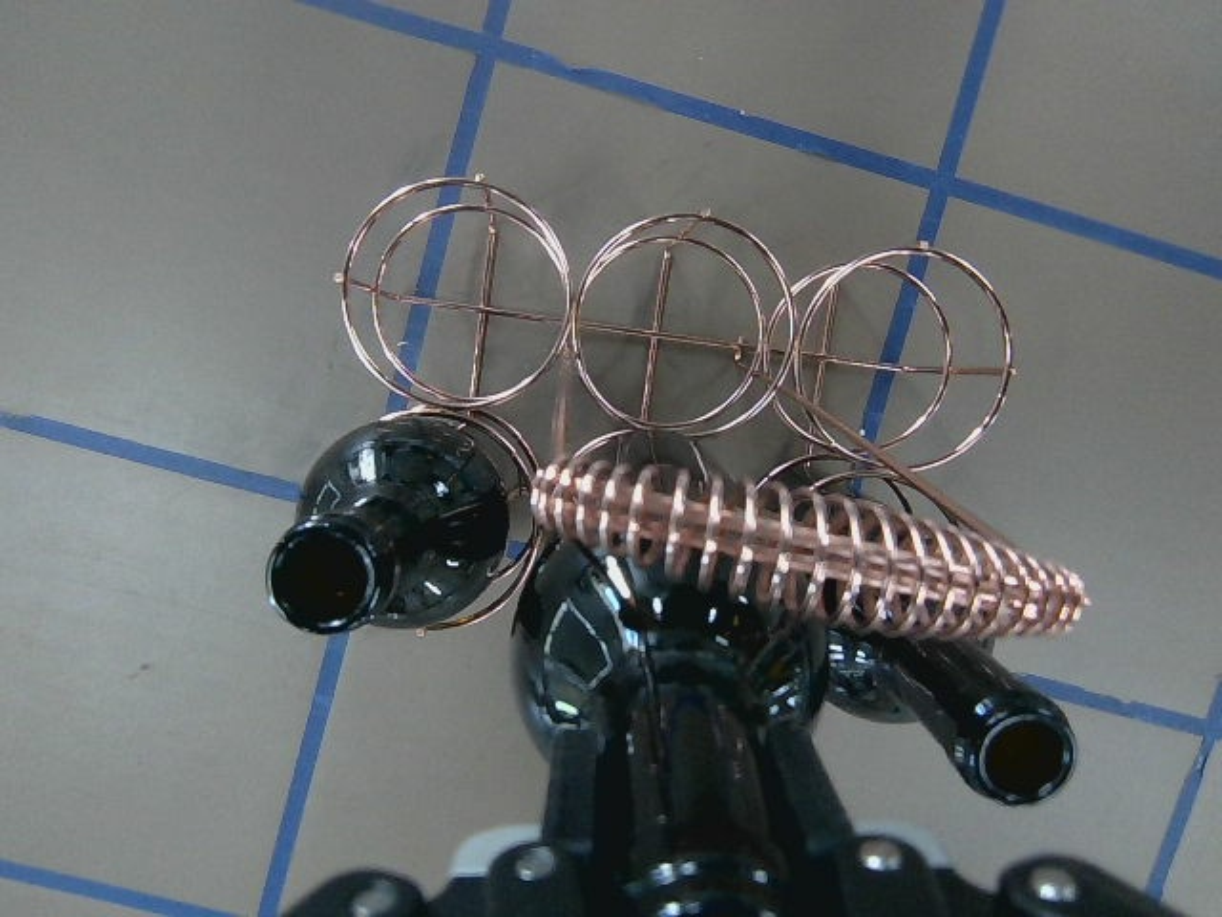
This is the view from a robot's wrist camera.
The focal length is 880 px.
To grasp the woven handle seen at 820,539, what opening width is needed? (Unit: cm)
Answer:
2.0 centimetres
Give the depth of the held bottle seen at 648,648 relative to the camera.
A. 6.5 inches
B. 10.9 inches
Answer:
A. 6.5 inches
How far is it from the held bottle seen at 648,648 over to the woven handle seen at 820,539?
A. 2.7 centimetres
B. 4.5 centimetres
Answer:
B. 4.5 centimetres
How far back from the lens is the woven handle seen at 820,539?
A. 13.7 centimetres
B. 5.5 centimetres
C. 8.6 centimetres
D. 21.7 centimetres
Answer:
A. 13.7 centimetres
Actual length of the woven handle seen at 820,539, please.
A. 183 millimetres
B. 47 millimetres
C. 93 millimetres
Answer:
C. 93 millimetres
